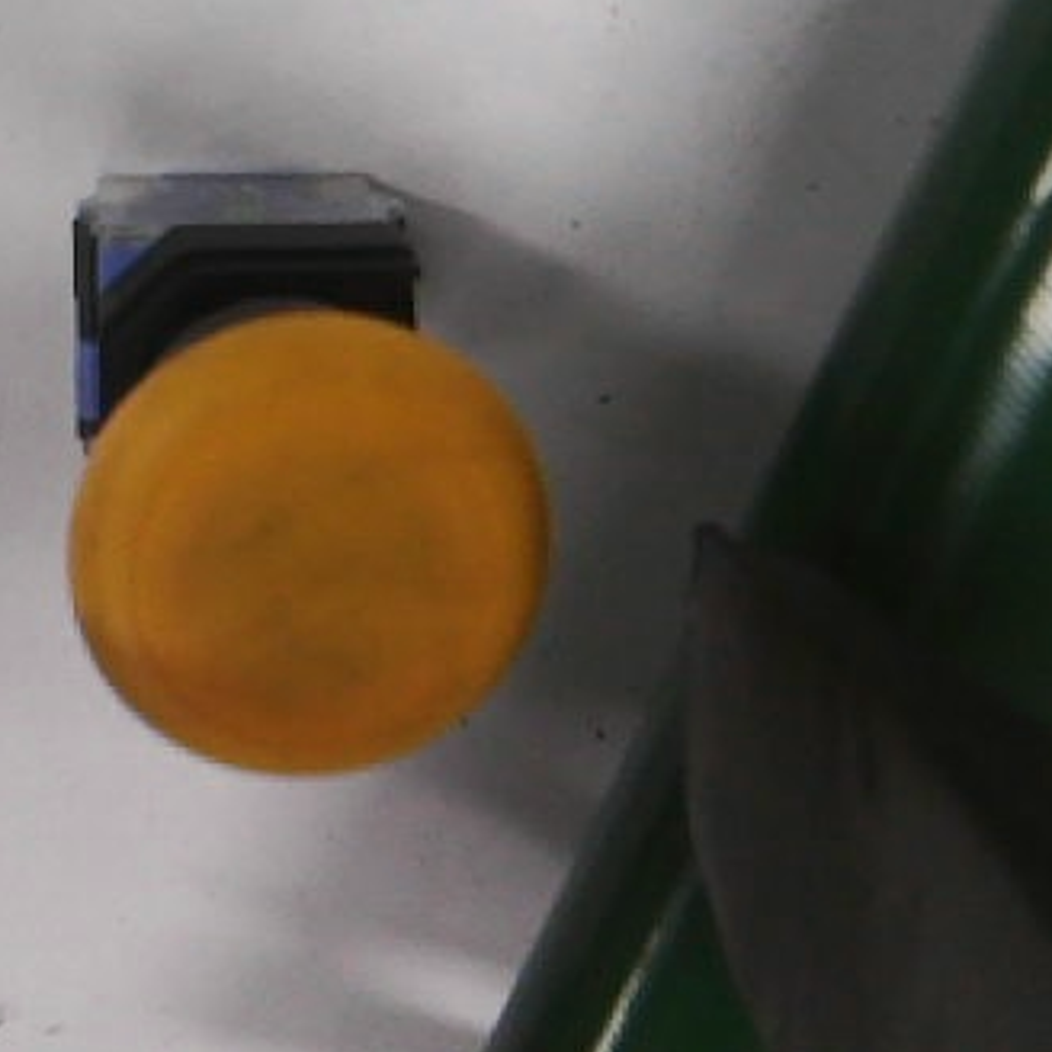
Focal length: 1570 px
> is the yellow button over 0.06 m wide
No
